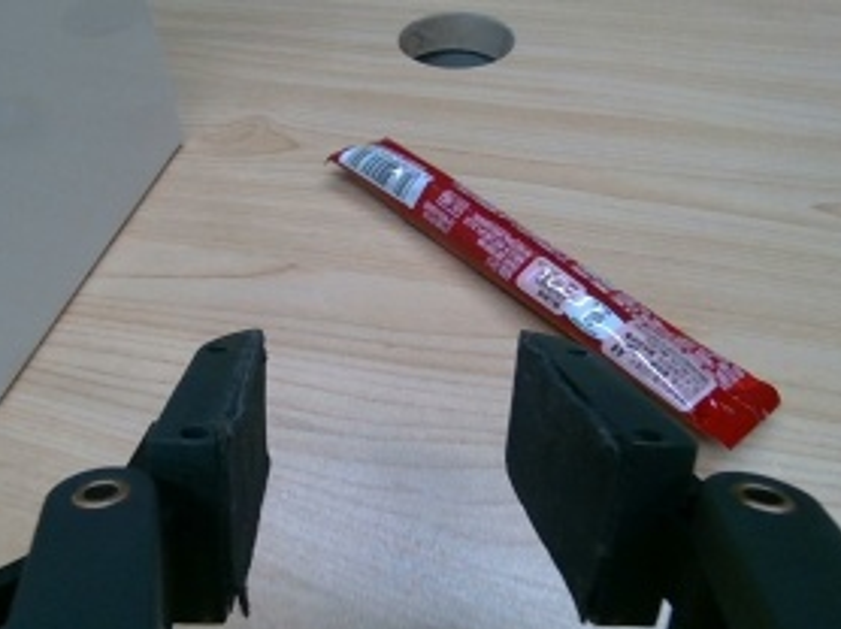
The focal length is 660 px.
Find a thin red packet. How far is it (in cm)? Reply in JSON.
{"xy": [721, 400], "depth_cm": 15.5}
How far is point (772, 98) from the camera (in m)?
0.243
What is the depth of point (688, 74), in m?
0.257
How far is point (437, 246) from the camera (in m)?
0.205
